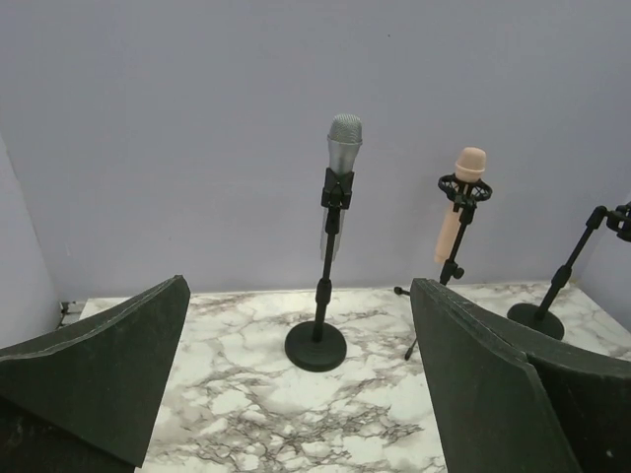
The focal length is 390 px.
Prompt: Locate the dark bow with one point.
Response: I can't tell, because I don't see any dark bow.

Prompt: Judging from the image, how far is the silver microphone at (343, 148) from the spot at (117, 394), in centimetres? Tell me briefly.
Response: The silver microphone at (343, 148) and the spot at (117, 394) are 46.6 cm apart.

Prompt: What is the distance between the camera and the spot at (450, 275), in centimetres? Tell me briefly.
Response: In this image, the depth of the spot at (450, 275) is roughly 69.0 cm.

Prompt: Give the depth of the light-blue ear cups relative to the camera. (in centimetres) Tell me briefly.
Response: I'd need a view that shows the light-blue ear cups, and this one doesn't.

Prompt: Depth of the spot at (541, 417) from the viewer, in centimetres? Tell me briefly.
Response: Looking through the camera, the spot at (541, 417) is about 6.6 cm away.

